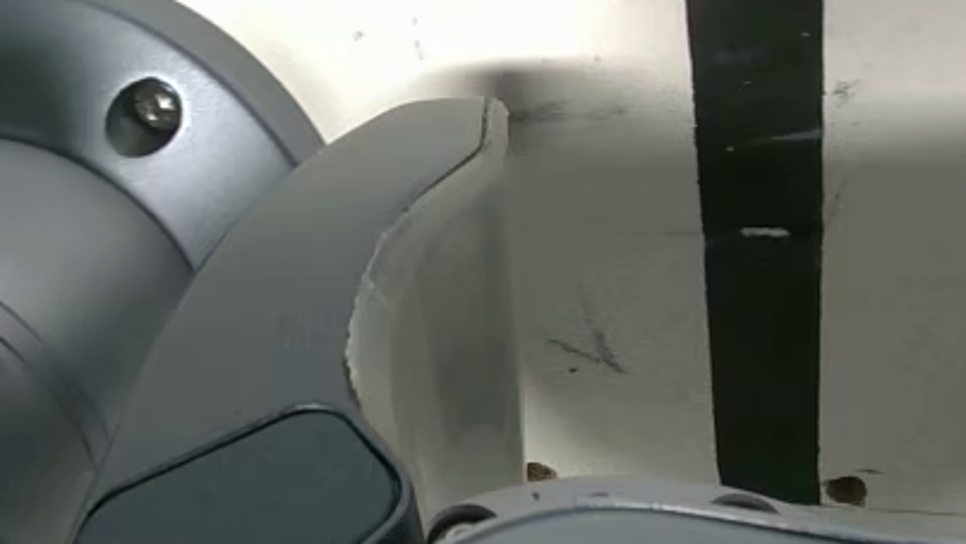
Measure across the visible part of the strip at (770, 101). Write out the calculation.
True span ≈ 2.0 cm
Endpoints: (693, 101), (823, 101)
Span in pixels = 823 - 693 = 130 px
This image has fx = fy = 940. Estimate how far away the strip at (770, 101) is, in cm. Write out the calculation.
Distance from the camera = focal length * true span / span in pixels = 940 * 2.0 / 130 = 14.5 cm
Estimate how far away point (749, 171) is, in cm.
15.4
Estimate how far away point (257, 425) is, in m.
0.073
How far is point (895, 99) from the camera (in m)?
0.142
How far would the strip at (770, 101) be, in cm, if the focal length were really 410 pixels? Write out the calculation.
Distance from the camera = focal length * true span / span in pixels = 410 * 2.0 / 130 = 6.3 cm
